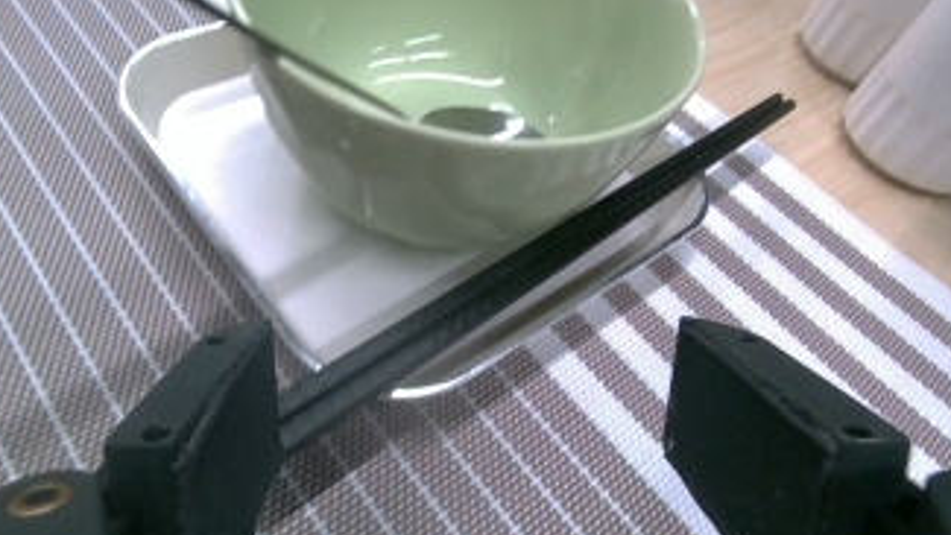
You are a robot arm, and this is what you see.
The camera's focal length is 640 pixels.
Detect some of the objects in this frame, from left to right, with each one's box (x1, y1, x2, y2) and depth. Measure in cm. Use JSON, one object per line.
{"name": "white rectangular tray", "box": [120, 26, 708, 398], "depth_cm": 18.6}
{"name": "black chopstick", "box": [278, 94, 796, 453], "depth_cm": 13.9}

